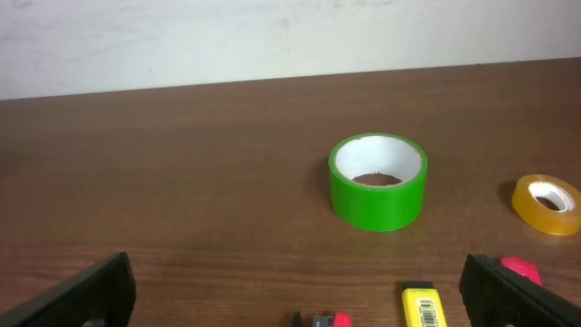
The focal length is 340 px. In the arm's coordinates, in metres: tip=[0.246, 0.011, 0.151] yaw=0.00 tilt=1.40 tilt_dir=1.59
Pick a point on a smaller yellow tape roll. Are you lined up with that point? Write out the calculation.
Smaller yellow tape roll: at (557, 223)
Going straight down, the gripper lands: below the image
Offset right in the image ≈ 0.196 m
Offset up in the image ≈ 0.138 m
Image right, in the arm's axes = (cos(yaw), sin(yaw)) = (cos(0.00), sin(0.00)) = (1.000, 0.000)
Image up, in the arm's axes = (-sin(yaw), cos(yaw)) = (0.000, 1.000)
Move = offset right · image right + offset up · image up = 0.196 · (1.000, 0.000) + 0.138 · (0.000, 1.000) = (0.196, 0.138) m
New position = tip + move = (0.246, 0.011) + (0.196, 0.138) = (0.442, 0.149) m
Distance to move = √(0.196² + 0.138²) = 0.240 m
Lined up (within 0.02 m)? 0.240 ≥ 0.02, so no
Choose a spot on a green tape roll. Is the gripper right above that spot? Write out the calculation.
Green tape roll: at (377, 208)
Going straight down, the gripper lands: below the image
Offset right in the image ≈ 0.050 m
Offset up in the image ≈ 0.154 m
Image right, in the arm's axes = (cos(yaw), sin(yaw)) = (cos(0.00), sin(0.00)) = (1.000, 0.000)
Image up, in the arm's axes = (-sin(yaw), cos(yaw)) = (0.000, 1.000)
Move = offset right · image right + offset up · image up = 0.050 · (1.000, 0.000) + 0.154 · (0.000, 1.000) = (0.050, 0.154) m
New position = tip + move = (0.246, 0.011) + (0.050, 0.154) = (0.296, 0.165) m
Distance to move = √(0.050² + 0.154²) = 0.162 m
Lined up (within 0.02 m)? 0.162 ≥ 0.02, so no
